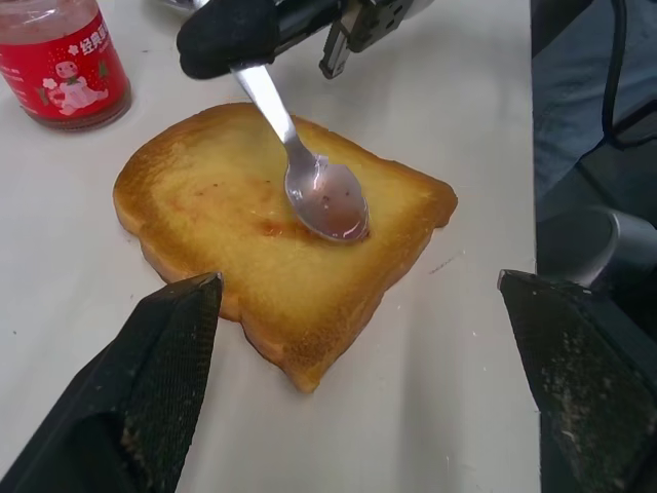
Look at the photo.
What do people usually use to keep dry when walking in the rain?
An umbrella or a raincoat
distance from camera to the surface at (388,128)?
24.1 cm
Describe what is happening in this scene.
A slice of golden toasted bread lies on a white table, and a robot gripper is holding a metal spoon against it. There is a little reddish spread on the bread and the spoon. A glass jar with a red label stands nearby, and the black fingers of another gripper show at the bottom of the view.
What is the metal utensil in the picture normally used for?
Scooping, stirring or eating food
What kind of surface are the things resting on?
They are resting on a smooth white tabletop with a few marks on it.
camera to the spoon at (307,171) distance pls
16.0 cm
